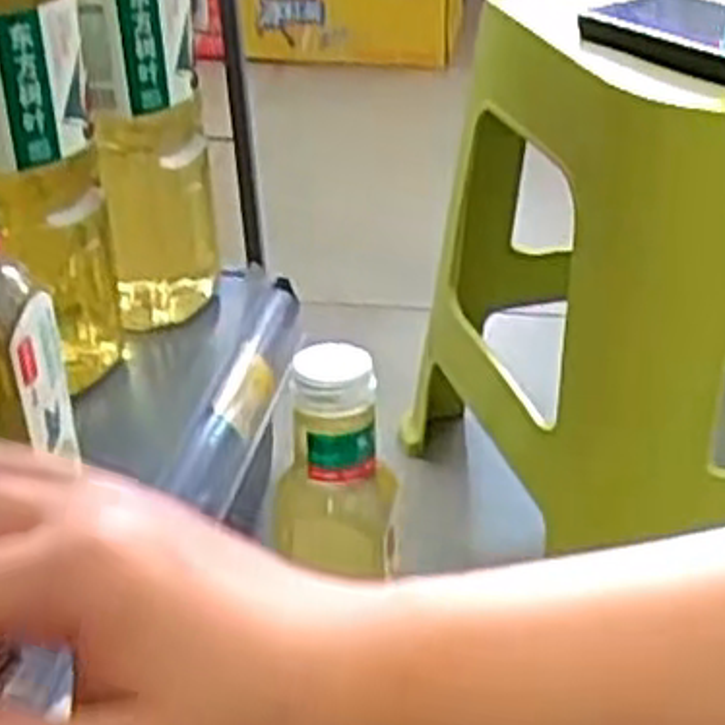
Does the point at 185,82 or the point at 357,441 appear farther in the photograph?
the point at 185,82

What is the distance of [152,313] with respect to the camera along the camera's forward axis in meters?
0.739

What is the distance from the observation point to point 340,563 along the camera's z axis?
625mm

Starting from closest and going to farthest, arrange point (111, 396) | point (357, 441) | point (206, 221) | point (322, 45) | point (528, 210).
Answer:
point (357, 441)
point (111, 396)
point (206, 221)
point (528, 210)
point (322, 45)

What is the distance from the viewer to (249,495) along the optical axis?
832mm

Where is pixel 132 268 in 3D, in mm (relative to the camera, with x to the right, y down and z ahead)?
(-133, -55, 750)

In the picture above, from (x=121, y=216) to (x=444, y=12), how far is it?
2.955 feet

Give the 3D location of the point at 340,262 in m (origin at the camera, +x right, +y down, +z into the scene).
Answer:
(-0.022, -0.101, 1.286)

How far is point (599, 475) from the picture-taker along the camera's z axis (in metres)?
0.672

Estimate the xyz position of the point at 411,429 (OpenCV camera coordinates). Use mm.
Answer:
(35, 47, 879)

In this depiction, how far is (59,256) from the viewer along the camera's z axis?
2.083 ft

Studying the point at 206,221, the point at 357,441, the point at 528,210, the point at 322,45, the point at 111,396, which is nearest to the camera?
the point at 357,441

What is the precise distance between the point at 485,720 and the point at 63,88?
425 mm

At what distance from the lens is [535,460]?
685 millimetres

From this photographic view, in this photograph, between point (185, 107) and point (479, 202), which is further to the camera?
point (479, 202)

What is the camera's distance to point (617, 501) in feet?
2.215

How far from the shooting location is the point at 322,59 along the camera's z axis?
158.7cm

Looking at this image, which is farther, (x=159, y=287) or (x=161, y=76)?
(x=159, y=287)

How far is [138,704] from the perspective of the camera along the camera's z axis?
0.269 m

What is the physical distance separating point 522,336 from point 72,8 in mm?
413

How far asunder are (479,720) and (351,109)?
1405 millimetres

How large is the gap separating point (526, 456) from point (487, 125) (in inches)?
7.34

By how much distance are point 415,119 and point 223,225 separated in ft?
3.004
